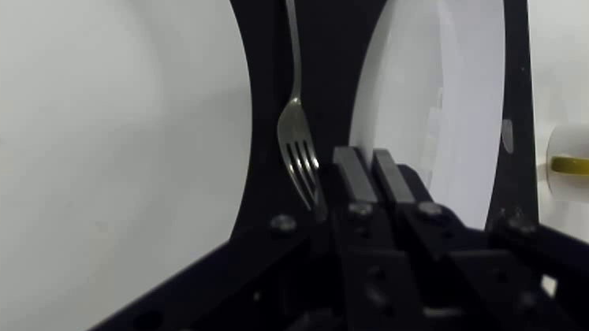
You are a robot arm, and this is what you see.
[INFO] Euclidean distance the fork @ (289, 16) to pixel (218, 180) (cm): 10
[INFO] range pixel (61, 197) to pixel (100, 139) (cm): 3
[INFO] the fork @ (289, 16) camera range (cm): 29
